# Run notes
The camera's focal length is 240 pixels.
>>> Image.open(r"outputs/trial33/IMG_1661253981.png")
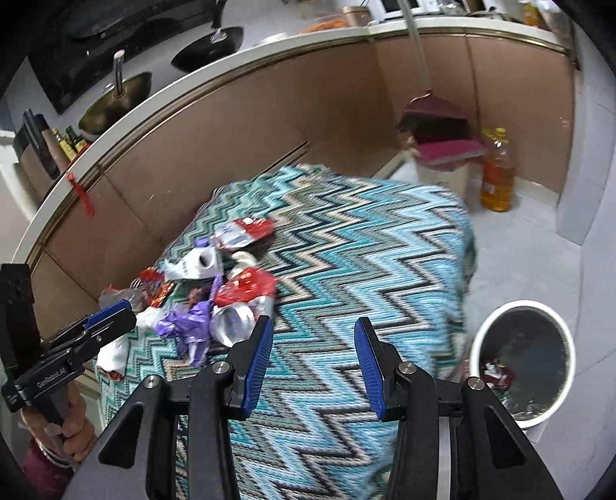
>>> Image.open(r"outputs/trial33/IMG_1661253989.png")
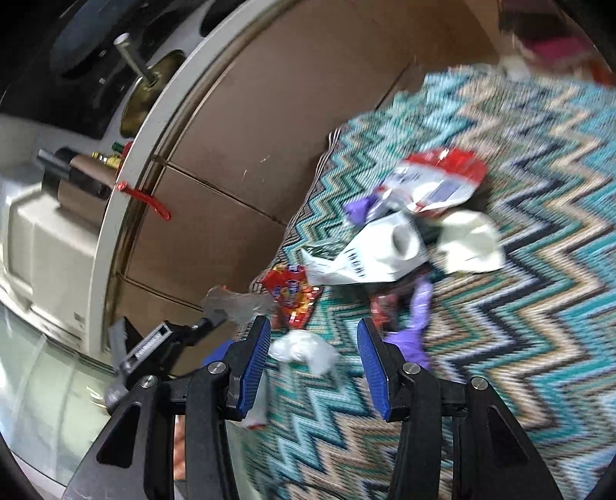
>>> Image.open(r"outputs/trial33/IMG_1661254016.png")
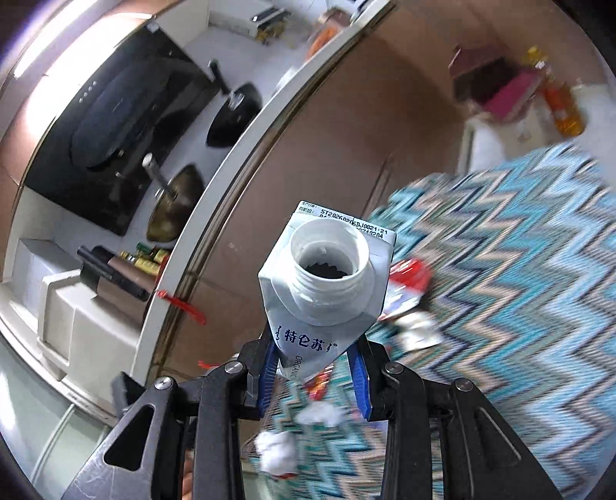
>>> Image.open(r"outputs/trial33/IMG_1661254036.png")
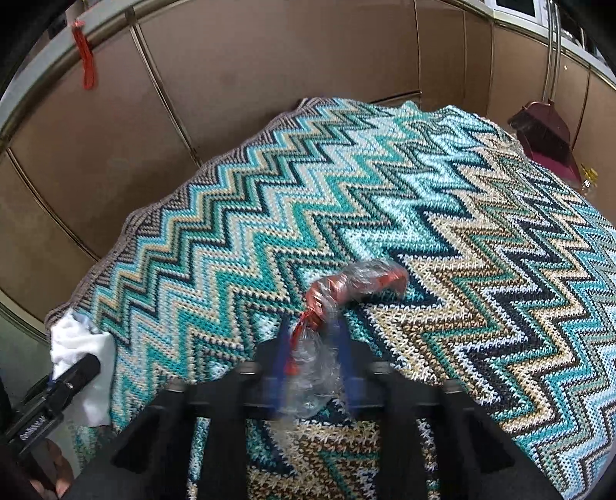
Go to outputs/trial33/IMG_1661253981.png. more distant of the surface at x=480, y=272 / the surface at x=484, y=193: the surface at x=484, y=193
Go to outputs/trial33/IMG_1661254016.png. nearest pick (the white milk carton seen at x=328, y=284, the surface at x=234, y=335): the white milk carton seen at x=328, y=284
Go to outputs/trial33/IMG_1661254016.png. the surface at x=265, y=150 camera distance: 53 cm
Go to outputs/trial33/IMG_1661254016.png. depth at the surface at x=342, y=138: 61 cm
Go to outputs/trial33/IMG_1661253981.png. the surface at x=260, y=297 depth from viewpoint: 26 cm
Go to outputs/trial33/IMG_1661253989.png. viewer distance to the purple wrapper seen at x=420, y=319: 16 cm
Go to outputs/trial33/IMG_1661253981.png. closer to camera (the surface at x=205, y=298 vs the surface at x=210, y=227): the surface at x=205, y=298
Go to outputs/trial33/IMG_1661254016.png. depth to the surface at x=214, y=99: 95 cm
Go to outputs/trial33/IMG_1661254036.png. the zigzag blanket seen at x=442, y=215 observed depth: 16 cm
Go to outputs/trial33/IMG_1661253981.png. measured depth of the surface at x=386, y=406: 6 cm
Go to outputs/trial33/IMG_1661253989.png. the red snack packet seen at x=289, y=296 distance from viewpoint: 29 cm
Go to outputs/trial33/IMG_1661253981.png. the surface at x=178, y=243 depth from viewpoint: 49 cm
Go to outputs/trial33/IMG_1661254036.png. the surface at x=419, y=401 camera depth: 6 cm
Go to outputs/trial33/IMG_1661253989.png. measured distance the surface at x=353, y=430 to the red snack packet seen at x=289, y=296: 17 cm
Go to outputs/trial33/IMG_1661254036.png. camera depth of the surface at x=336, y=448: 10 cm
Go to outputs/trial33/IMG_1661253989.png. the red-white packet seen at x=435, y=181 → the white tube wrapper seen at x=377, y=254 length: 8 cm
